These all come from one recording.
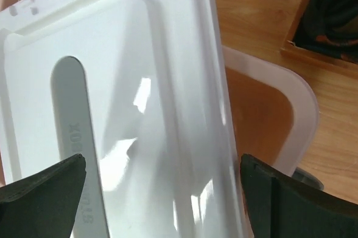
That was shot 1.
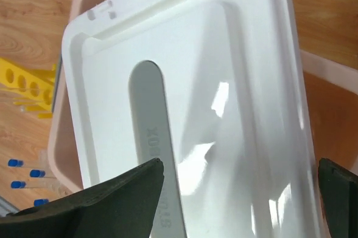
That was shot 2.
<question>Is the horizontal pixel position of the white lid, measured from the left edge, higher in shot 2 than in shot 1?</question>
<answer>yes</answer>
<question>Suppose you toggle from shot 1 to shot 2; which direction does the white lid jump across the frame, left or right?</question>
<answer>right</answer>
